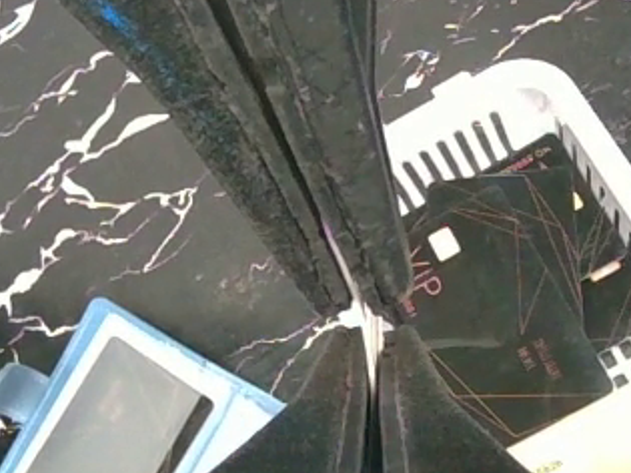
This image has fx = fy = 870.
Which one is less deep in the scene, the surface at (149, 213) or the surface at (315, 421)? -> Of the surface at (149, 213) and the surface at (315, 421), the camera is closer to the surface at (315, 421).
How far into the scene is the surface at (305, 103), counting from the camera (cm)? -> The scene depth at the surface at (305, 103) is 8.7 centimeters.
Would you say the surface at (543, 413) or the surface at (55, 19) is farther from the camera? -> Of the surface at (543, 413) and the surface at (55, 19), the one farther from the camera is the surface at (55, 19).
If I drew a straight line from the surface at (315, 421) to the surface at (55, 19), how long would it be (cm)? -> In the real scene, the surface at (315, 421) and the surface at (55, 19) are separated by 39.0 centimeters, point to point.
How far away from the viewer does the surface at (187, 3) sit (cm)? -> In this image, the depth of the surface at (187, 3) is roughly 8.1 centimeters.
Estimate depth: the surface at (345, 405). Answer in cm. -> The surface at (345, 405) has a depth from the camera of 10.6 centimeters.
